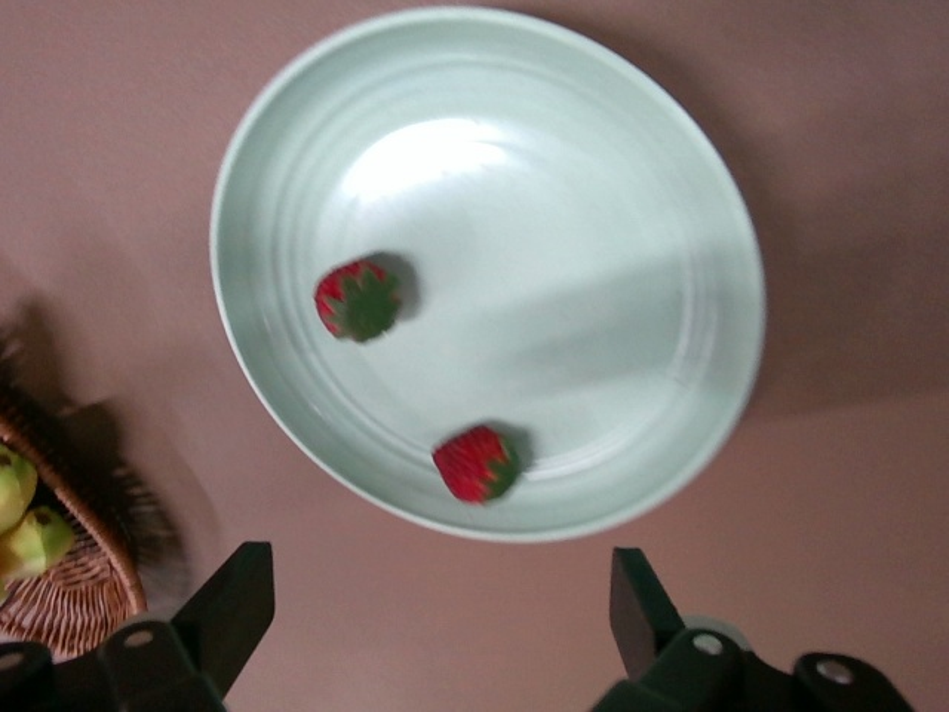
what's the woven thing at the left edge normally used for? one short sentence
It's a basket, normally used for holding or carrying things like fruit.
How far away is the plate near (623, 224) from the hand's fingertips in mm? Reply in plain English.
Straight-line range from the fingertips to the plate near (623, 224): 126 mm.
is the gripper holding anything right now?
No, it's empty.
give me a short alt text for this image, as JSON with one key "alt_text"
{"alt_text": "Overhead view of two strawberries on a pale green plate, with a wicker basket at the left and black gripper fingers at the bottom"}
